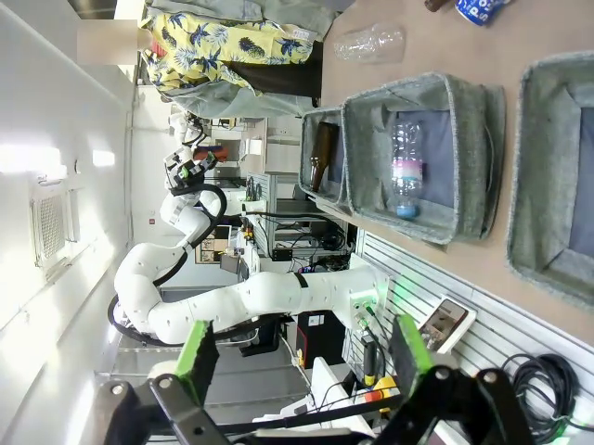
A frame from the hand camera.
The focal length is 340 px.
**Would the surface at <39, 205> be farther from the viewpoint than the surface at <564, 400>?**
yes

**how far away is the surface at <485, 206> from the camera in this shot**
41cm

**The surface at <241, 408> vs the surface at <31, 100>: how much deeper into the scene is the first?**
121cm

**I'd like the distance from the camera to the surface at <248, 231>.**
275cm

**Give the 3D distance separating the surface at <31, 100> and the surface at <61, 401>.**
266cm

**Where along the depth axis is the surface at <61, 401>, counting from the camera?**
223cm

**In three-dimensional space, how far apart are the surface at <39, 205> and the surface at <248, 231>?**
183cm

